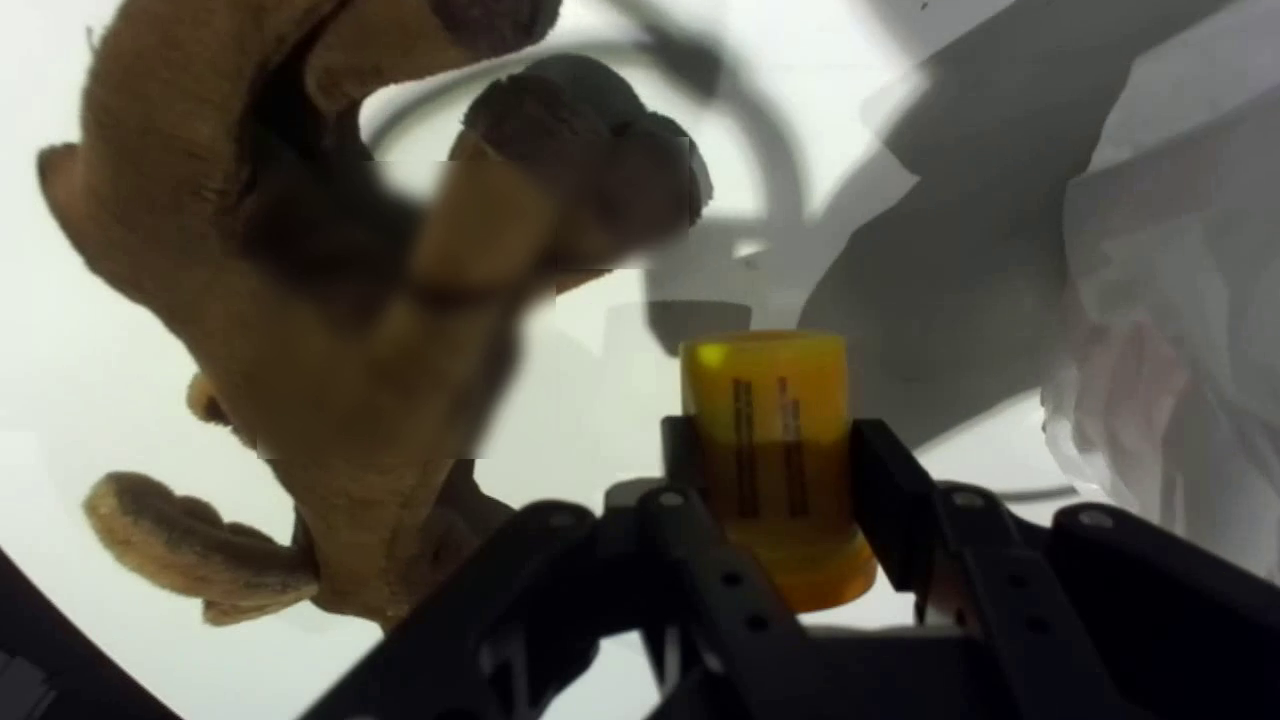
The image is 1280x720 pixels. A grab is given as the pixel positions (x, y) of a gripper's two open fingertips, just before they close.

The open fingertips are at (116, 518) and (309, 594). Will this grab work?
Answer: No

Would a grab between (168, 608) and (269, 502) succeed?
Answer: Yes

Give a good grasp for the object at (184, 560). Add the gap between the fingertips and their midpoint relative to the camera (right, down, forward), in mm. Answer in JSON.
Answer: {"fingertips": [[145, 606], [242, 476]], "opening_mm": 56, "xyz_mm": [-115, 46, 187]}

